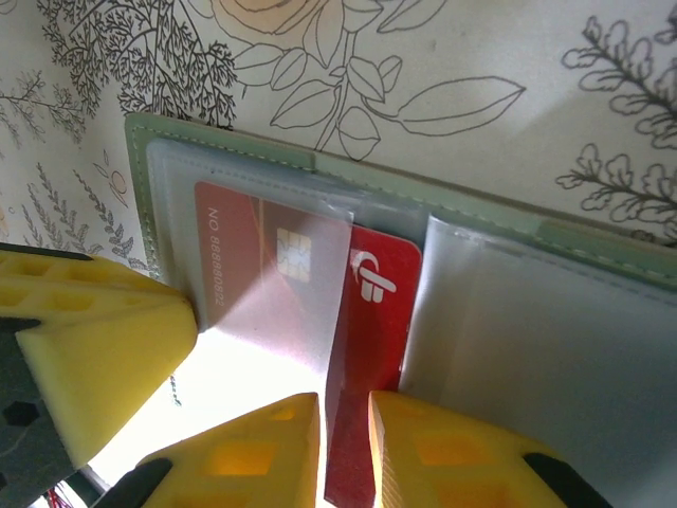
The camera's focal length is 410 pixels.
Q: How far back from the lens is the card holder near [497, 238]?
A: 6.8 cm
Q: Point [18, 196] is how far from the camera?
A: 18.5 cm
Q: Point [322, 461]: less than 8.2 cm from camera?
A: no
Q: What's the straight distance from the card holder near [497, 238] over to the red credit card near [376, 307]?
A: 2.8 cm
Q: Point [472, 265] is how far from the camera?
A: 7.1 cm
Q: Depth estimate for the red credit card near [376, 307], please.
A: 8.4 cm
